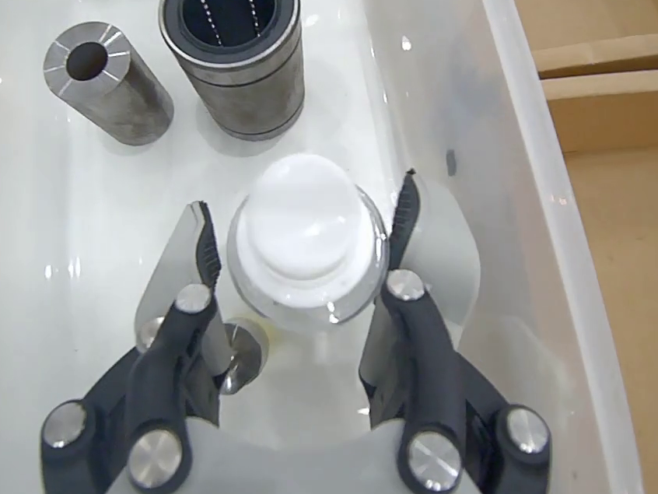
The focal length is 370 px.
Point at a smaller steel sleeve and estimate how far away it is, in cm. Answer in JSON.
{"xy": [108, 85], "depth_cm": 15.0}
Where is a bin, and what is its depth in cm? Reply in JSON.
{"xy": [511, 134], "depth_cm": 9.6}
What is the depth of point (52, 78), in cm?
15.0
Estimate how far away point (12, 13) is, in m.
0.182
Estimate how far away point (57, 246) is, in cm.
18.3
